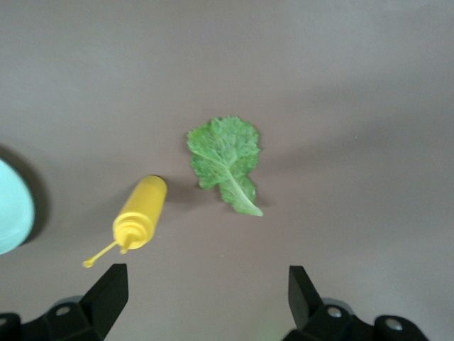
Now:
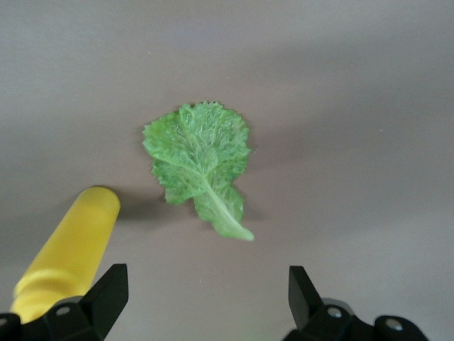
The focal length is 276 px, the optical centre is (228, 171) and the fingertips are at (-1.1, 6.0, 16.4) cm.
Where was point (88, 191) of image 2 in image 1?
[145, 179]
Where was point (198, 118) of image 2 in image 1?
[224, 127]
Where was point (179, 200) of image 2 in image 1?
[209, 185]
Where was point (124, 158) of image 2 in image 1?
[172, 155]
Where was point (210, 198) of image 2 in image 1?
[231, 184]
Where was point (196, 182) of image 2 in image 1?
[222, 172]
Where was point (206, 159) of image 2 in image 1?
[229, 155]
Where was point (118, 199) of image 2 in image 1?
[166, 186]
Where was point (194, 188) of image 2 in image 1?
[220, 176]
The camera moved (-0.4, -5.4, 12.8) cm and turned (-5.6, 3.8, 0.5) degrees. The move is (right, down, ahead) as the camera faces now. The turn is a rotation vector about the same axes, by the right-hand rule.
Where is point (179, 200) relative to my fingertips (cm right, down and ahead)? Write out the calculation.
In image 1: (209, 185)
Lens distortion: small
Without the rotation = (209, 185) rotated by (5.6, -3.8, -0.5) degrees = (190, 158)
Disparity in y = 158 - 200 = -42 px
Pixels from centre = 158 - 171 = -13 px
Depth = (focal length * move down - pixels from centre * move ahead) / disparity = (276 * (-5.4) - (-13) * 12.8) / (-42) = (-1490.4 - (-166.4)) / (-42) = -1324 / (-42) = 31.5 cm
Right of the camera = (x - centre x) * depth / focal length = (179 - 228) * 31.5 / 276 = -5.6 cm
Down from the camera = (y - centre y) * depth / focal length = (200 - 171) * 31.5 / 276 = 3.3 cm
From the fingertips = (right, down, depth) - fingertips = (-5.6, 3.3, 31.5) - (-1.1, 6.0, 16.4) = (-4.5, -2.7, 15.1) cm
Between the fingers? no
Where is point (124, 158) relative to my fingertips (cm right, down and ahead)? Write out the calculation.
In image 1: (172, 155)
Lens distortion: small
Without the rotation = (172, 155) rotated by (5.6, -3.8, -0.5) degrees = (152, 128)
Disparity in y = 128 - 158 = -30 px
Pixels from centre = 128 - 171 = -43 px
Depth = (focal length * move down - pixels from centre * move ahead) / disparity = (276 * (-5.4) - (-43) * 12.8) / (-30) = (-1490.4 - (-550.4)) / (-30) = -940 / (-30) = 31.3 cm
Right of the camera = (x - centre x) * depth / focal length = (124 - 228) * 31.3 / 276 = -11.8 cm
Down from the camera = (y - centre y) * depth / focal length = (158 - 171) * 31.3 / 276 = -1.5 cm
From the fingertips = (right, down, depth) - fingertips = (-11.8, -1.5, 31.3) - (-1.1, 6.0, 16.4) = (-10.7, -7.5, 14.9) cm
Between the fingers? no
